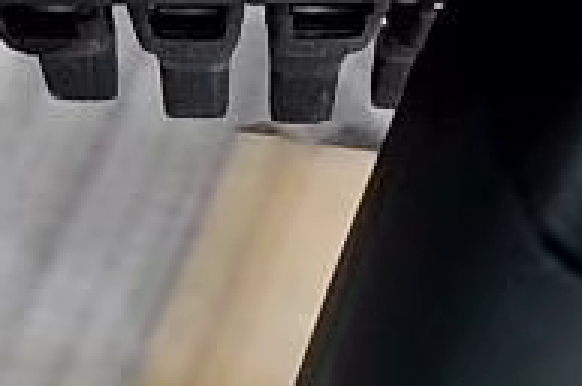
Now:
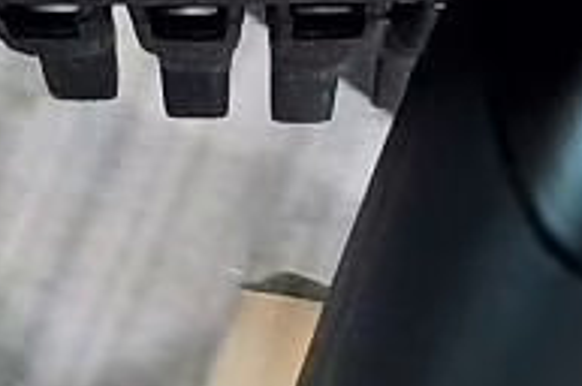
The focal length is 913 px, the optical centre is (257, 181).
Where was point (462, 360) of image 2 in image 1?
on the gripper
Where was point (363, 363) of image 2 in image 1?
on the gripper
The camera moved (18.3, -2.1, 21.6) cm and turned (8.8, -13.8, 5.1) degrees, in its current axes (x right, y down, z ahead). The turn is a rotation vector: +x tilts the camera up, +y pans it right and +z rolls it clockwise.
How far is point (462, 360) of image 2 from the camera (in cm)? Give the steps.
In image 1: it moves with the camera, so can't triangulate
Estimated depth ≈ 8.1 cm
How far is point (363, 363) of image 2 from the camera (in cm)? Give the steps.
In image 1: it moves with the camera, so can't triangulate
Estimated depth ≈ 9.0 cm
